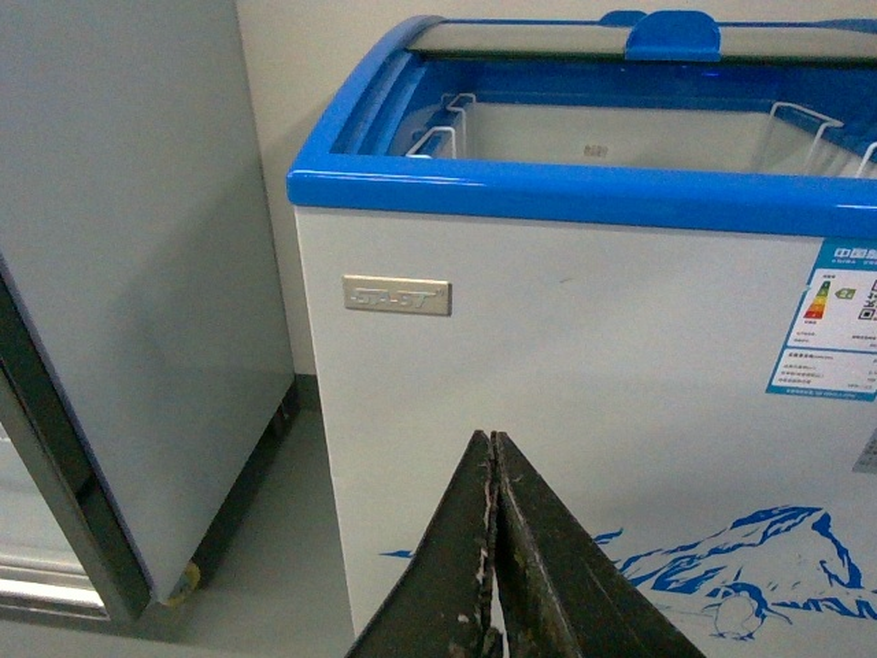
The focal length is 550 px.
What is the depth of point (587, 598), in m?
0.06
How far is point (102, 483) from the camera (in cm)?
63.5
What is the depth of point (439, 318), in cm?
36.0
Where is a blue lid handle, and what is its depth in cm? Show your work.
Position in the image: (665, 34)
Opposite edges: (629, 36), (720, 36)
Span in pixels = 720 - 629 = 91 px
True span: about 7.5 cm
Depth = focal length * true span / span in pixels = 550 * 7.5 / 91 = 45.3 cm
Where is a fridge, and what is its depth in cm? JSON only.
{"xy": [589, 239], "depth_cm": 31.7}
